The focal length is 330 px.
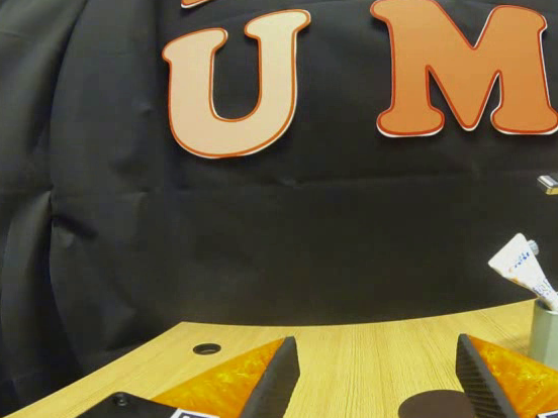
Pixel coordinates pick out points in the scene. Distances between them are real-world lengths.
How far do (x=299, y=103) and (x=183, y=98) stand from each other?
0.820ft

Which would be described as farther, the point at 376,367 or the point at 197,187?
the point at 197,187

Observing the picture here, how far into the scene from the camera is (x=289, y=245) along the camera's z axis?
0.601m

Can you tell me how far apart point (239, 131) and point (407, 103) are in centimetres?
31.7

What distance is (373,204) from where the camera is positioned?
21.82 inches

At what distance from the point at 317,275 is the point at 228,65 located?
0.498 m

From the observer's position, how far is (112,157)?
0.632 meters

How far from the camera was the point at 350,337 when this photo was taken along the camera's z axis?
545 mm

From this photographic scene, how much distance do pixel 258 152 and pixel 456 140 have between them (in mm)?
365

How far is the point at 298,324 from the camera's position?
2.045ft

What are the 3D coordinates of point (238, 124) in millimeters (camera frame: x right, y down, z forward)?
(-84, -178, 596)

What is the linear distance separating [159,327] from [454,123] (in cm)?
80.6

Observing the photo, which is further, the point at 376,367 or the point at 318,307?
the point at 318,307

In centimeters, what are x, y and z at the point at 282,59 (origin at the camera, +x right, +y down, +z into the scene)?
(-1.1, -32.2, 56.1)

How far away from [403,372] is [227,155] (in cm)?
51.3

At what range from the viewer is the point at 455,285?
53.7 centimetres

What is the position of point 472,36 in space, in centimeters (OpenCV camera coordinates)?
(34.7, -39.0, 46.0)

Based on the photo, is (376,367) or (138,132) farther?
(138,132)

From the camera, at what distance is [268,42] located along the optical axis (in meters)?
0.564

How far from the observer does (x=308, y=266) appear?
0.598 m

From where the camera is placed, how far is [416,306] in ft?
1.837
